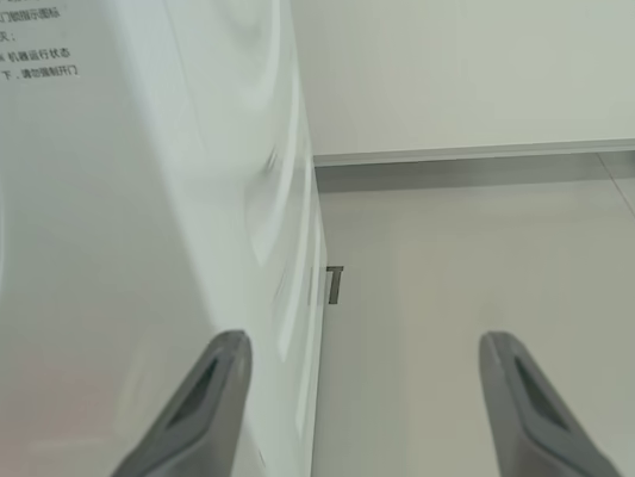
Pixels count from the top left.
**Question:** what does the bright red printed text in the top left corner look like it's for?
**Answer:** the text up there is actually dark grey or black, not red, and it looks like chinese instructions on the appliance.

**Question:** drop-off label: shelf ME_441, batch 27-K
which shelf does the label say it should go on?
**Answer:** shelf ME_441

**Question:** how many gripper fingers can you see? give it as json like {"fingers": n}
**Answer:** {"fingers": 2}

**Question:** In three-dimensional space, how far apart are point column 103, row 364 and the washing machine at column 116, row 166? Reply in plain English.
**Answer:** 4.8 in

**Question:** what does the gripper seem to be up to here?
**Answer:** it seems to be moving around beside a big white appliance, though it isn't holding anything yet.

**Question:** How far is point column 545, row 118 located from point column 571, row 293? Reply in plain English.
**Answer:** Roughly 11.4 in in a straight line.

